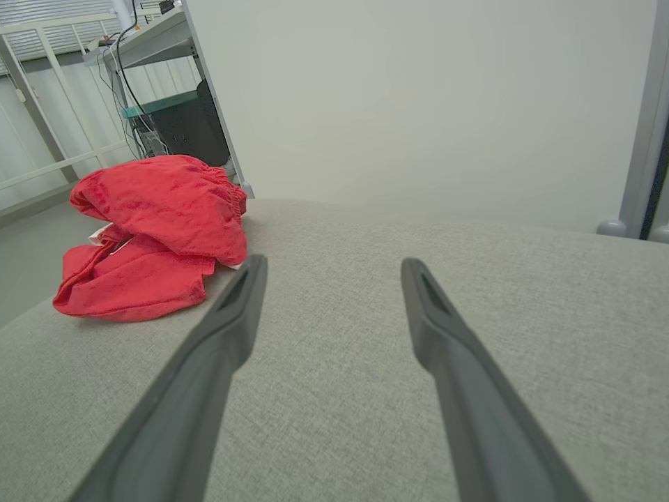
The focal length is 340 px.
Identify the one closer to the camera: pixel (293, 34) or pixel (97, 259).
pixel (97, 259)
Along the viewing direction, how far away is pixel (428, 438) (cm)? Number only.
17.3
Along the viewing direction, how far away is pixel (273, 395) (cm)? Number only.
21.7
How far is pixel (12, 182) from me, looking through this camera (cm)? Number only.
225.1
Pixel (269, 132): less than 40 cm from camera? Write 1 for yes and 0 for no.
0
